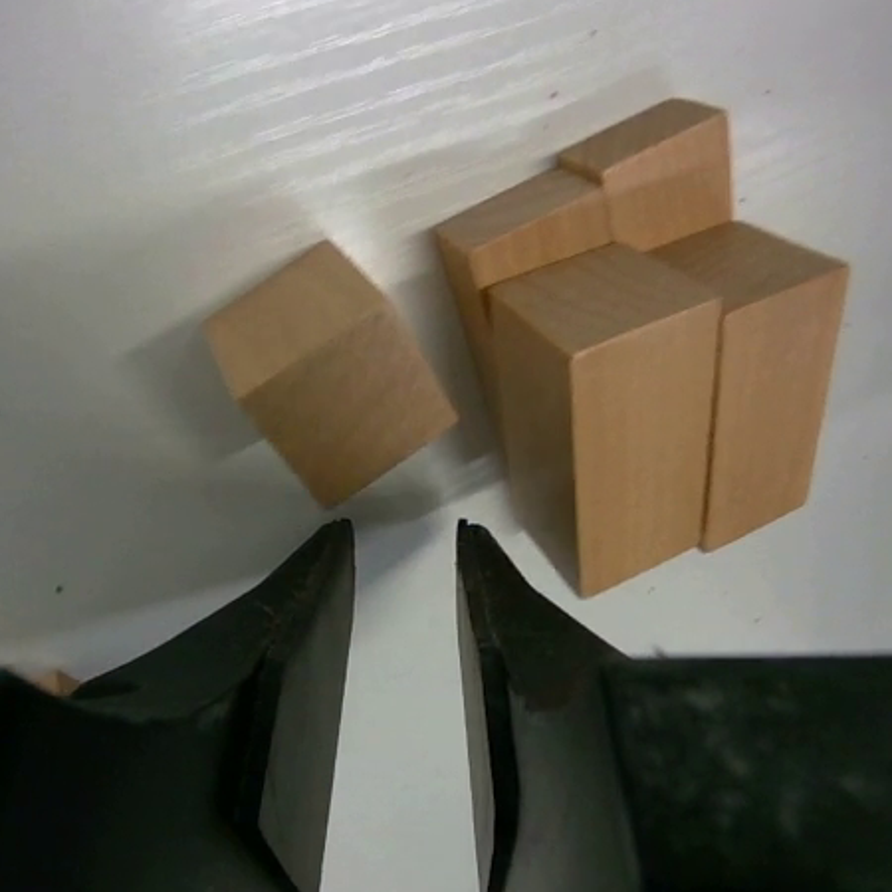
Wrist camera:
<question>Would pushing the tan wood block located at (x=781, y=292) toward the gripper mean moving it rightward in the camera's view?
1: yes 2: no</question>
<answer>2</answer>
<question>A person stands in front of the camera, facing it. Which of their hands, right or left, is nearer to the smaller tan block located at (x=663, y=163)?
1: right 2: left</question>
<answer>2</answer>
